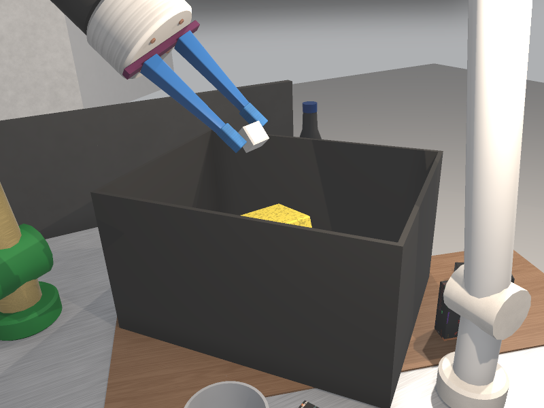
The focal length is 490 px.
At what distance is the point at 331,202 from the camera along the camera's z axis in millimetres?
831

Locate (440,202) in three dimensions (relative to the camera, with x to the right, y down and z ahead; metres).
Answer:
(0.910, -0.005, 2.645)

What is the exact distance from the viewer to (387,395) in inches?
22.21

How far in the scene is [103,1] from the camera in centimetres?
36.3

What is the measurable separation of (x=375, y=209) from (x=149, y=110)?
520 millimetres

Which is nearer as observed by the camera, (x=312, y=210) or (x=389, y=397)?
(x=389, y=397)

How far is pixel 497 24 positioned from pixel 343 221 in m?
0.493

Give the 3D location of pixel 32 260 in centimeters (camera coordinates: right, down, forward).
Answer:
(-34.6, 8.1, 71.0)

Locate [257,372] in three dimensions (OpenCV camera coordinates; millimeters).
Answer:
(-19, 219, 635)

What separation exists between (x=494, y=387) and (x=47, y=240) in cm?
84.2

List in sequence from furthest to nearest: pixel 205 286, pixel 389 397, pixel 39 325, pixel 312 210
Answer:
1. pixel 312 210
2. pixel 39 325
3. pixel 205 286
4. pixel 389 397

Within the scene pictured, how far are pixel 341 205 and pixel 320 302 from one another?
30.2 cm

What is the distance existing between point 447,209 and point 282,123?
5.455 ft

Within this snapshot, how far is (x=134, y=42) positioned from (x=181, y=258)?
1.022ft

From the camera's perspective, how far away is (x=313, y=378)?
1.979ft

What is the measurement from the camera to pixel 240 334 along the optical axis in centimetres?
62.7

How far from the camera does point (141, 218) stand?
2.023 ft

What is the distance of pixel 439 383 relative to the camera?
0.585 metres

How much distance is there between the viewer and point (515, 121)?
16.31 inches

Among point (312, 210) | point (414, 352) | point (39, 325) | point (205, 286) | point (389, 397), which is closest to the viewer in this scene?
point (389, 397)

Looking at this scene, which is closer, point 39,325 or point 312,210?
point 39,325

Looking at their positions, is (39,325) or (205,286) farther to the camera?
(39,325)

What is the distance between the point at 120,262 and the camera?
668 mm
